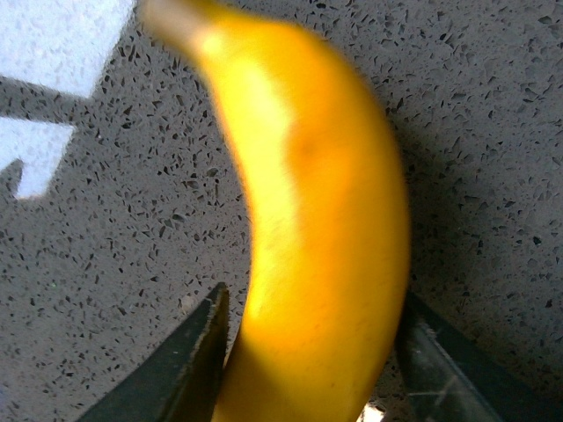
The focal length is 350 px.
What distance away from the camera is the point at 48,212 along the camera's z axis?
122mm

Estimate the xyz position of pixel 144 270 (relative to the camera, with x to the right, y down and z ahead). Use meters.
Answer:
(-0.048, 0.019, 0.121)

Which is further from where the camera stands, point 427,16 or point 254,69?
point 427,16

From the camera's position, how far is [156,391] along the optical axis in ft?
0.199

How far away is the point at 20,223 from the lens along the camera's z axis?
0.408 ft

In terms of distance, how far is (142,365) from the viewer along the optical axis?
0.067 meters

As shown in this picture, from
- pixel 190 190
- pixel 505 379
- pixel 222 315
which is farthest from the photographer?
pixel 190 190

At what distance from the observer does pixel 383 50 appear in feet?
0.334

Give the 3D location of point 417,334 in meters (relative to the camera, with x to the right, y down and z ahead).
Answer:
(0.032, 0.028, 0.081)

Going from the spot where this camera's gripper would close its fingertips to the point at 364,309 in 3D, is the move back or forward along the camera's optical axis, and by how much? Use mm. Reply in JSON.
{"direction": "back", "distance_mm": 26}

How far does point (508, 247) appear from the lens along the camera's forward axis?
0.106 meters

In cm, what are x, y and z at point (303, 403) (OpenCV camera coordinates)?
(0.5, 4.1, 7.6)

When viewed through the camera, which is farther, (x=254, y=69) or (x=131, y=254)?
(x=131, y=254)

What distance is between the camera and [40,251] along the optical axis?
4.92 inches

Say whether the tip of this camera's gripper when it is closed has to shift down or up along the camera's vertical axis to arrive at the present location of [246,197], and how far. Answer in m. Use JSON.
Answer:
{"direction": "up", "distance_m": 0.028}

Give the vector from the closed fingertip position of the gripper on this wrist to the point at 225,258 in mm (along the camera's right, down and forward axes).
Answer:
(-27, -8, 17)

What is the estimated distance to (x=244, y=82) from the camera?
7.8cm

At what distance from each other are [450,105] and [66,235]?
133 millimetres

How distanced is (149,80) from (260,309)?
0.267ft

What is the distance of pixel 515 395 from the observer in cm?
6.1

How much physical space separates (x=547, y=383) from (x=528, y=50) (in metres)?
0.102

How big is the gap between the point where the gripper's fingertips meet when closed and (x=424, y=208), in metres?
0.044

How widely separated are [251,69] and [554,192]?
0.094 meters

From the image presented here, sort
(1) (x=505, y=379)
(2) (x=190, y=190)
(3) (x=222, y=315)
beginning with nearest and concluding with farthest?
(1) (x=505, y=379) → (3) (x=222, y=315) → (2) (x=190, y=190)

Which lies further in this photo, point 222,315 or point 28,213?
point 28,213

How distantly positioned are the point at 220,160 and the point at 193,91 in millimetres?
23

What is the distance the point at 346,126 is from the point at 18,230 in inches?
4.83
